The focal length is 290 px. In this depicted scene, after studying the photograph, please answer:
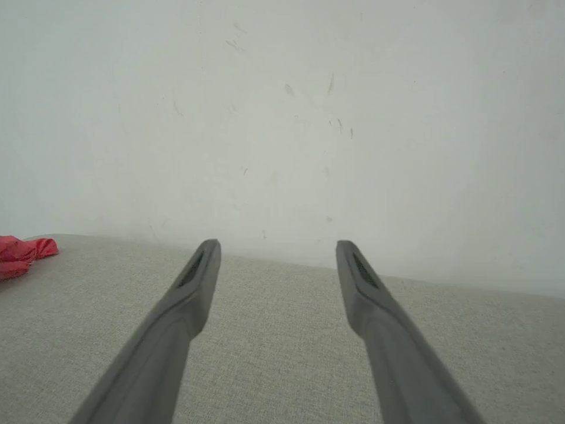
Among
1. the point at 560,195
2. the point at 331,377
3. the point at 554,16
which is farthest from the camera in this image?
the point at 560,195

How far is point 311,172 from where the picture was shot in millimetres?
471

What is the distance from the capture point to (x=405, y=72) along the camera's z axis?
0.37 meters

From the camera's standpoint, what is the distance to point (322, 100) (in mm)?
415

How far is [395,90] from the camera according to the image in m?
0.38

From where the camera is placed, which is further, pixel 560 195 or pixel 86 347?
pixel 560 195

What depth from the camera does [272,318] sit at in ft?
1.10

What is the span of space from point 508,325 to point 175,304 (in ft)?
1.31

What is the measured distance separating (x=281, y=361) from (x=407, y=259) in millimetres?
314

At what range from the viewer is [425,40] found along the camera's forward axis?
35.0 cm

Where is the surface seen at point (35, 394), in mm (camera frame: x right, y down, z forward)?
(-224, 165, 248)

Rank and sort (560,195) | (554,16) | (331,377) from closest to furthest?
(331,377)
(554,16)
(560,195)

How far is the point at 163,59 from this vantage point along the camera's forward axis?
1.471ft

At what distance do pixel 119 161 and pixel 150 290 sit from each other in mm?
311

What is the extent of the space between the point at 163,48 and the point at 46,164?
0.41m

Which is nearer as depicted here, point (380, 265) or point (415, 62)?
point (415, 62)

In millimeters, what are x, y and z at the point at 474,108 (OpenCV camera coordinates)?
(245, -133, 368)

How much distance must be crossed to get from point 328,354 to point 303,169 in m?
0.28

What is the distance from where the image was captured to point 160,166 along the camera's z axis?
1.790ft

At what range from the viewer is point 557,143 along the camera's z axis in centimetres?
36.0

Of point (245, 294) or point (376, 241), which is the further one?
point (376, 241)

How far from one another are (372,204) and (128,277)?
1.265 ft

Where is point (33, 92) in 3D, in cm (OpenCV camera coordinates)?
(-48.8, -23.5, 54.3)
